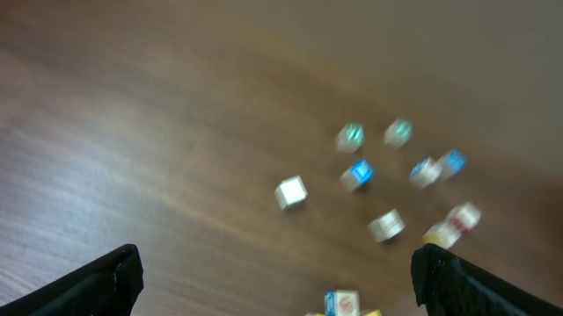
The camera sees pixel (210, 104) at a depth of 45.5 cm.
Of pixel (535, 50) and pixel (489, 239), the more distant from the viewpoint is pixel (489, 239).
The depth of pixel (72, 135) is 37.1 cm.
